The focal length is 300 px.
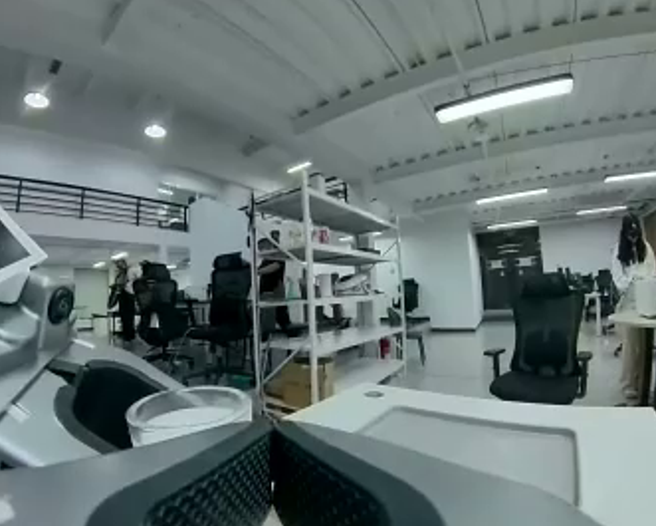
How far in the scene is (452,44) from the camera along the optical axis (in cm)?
174.8

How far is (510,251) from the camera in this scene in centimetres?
521.6

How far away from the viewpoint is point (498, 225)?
204.04 inches

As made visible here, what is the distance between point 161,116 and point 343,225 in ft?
14.179

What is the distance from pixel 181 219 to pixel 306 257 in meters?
6.290

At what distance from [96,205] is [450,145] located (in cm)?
648.1

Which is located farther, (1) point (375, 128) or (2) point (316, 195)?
(1) point (375, 128)

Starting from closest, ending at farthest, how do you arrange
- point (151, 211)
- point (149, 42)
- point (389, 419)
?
point (389, 419) < point (149, 42) < point (151, 211)

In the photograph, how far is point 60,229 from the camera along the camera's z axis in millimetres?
4485

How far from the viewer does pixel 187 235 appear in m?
6.959

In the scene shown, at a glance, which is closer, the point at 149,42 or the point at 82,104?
the point at 149,42

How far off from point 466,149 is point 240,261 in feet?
9.332

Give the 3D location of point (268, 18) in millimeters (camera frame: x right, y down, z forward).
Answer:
(-299, -1433, 1477)

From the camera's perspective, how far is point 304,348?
1.809 metres

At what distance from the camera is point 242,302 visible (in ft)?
6.689

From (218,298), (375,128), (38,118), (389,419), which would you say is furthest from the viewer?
(38,118)

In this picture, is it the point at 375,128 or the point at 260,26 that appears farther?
the point at 375,128

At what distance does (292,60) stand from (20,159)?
18.948 feet

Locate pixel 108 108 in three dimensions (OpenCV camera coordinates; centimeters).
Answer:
(-385.9, -291.2, 425.8)

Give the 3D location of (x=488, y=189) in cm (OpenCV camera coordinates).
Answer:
(259.0, -118.8, 460.6)

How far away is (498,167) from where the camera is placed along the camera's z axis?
3913 mm

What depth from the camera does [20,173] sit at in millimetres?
3785

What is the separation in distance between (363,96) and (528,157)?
273.8 centimetres
